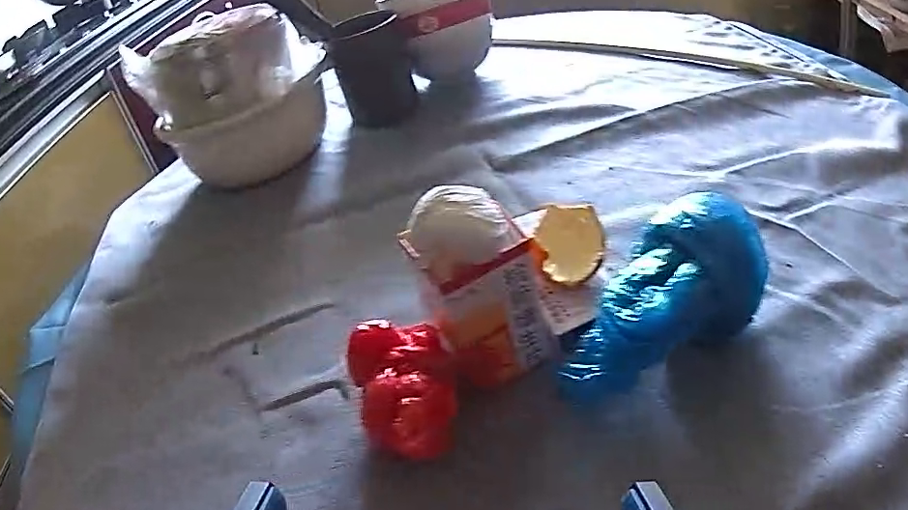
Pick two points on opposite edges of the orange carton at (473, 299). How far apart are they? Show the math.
Real size ≈ 5.5 cm
Endpoints: (431, 317), (540, 273)
Size in pixels = √((540 - 431)² + (317 - 273)²) = 118 px
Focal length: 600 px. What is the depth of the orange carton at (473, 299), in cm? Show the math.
Depth = focal length × real size / size in pixels = 600 × 5.5 / 118 = 28.0 cm
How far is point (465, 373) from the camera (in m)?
0.296
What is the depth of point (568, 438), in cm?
27.9
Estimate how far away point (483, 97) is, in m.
0.567
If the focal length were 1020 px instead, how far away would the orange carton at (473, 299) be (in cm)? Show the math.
Depth = focal length × real size / size in pixels = 1020 × 5.5 / 118 = 47.5 cm
